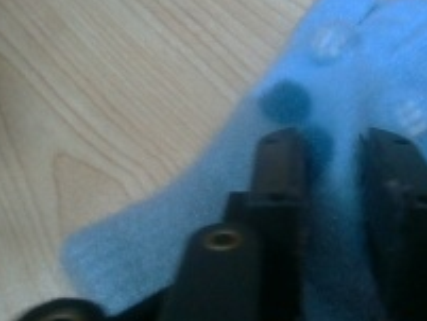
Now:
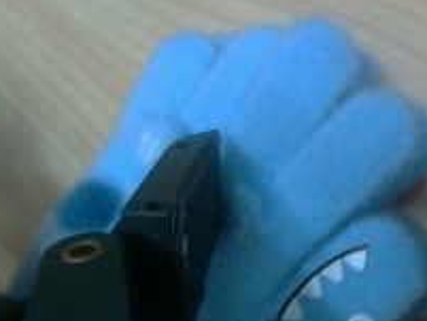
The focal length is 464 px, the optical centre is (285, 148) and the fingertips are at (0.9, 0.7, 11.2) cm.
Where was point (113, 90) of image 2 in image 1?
[256, 27]
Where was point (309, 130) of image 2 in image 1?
out of view
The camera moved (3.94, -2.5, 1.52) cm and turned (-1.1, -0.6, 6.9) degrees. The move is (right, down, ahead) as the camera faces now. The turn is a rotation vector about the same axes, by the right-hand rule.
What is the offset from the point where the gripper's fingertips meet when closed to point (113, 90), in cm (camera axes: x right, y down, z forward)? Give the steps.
Same point in image 1: (256, 27)
Lens distortion: small
With the camera's turn undone = (256, 27) rotated by (1.1, 0.6, -6.9) degrees = (246, 22)
Shift in x = 246 − 113 = 133 px
Pixels from centre = 246 − 285 = -39 px
Depth = (focal length × move right − pixels from centre × move ahead) ÷ shift = (464 × 3.94 − (-39) × 1.52) ÷ 133 = (1828.16 − (-59.28)) ÷ 133 = 1887.44 ÷ 133 = 14.2 cm
Right of the camera = (x − centre x) × depth ÷ focal length = (113 − 285) × 14.2 ÷ 464 = -5.3 cm
Down from the camera = (y − centre y) × depth ÷ focal length = (90 − 148) × 14.2 ÷ 464 = -1.8 cm
Offset = (right, down, depth) − fingertips = (-5.3, -1.8, 14.2) − (0.9, 0.7, 11.2) = (-6.2, -2.5, 3.0) cm
Would closing now pinch that exact spot? no
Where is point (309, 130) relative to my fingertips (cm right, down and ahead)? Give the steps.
Same point in image 1: out of view, so can't triangulate
Estimated depth ≈ 10.4 cm
Right of the camera = (x − centre x) × depth ÷ focal length = (309 − 285) × 10.4 ÷ 464 = 0.5 cm
Down from the camera = (y − centre y) × depth ÷ focal length = (130 − 148) × 10.4 ÷ 464 = -0.4 cm
Offset = (right, down, depth) − fingertips = (0.5, -0.4, 10.4) − (0.9, 0.7, 11.2) = (-0.4, -1.1, -0.8) cm
Would closing now pinch that exact spot? maybe
